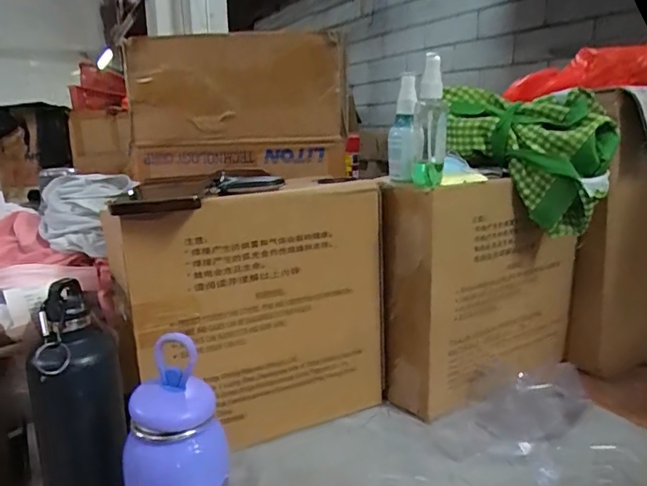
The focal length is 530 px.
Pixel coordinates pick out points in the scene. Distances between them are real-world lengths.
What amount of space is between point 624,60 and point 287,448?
64.9cm

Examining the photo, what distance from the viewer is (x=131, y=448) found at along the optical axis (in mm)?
381

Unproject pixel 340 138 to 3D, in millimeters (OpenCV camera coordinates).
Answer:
(25, -155, 782)

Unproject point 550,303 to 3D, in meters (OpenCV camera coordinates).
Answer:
(0.306, 0.082, 0.709)

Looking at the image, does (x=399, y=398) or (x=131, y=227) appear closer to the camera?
(x=131, y=227)

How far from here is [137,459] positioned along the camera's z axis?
1.241 feet

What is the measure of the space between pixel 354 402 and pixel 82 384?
1.035ft

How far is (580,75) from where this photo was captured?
730 mm

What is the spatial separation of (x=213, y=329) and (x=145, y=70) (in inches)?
17.34

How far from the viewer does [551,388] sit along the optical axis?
1.979ft

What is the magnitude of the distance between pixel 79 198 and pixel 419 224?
16.12 inches

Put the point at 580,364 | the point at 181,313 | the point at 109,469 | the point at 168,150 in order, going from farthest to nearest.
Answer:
the point at 168,150, the point at 580,364, the point at 181,313, the point at 109,469

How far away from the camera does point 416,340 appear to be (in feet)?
1.99

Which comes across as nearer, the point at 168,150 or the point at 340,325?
the point at 340,325

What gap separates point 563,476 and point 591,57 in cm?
53.8

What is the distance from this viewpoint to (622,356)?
738 millimetres

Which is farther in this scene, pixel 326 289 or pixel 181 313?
pixel 326 289

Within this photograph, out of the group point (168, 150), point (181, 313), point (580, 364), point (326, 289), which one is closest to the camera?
point (181, 313)

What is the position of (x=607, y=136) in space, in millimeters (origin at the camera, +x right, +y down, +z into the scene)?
(312, -117, 579)

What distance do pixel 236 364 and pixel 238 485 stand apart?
0.12 metres

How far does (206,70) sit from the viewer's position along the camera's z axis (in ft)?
2.55

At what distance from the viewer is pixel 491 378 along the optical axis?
669 millimetres

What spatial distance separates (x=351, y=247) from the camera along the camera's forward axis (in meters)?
0.59
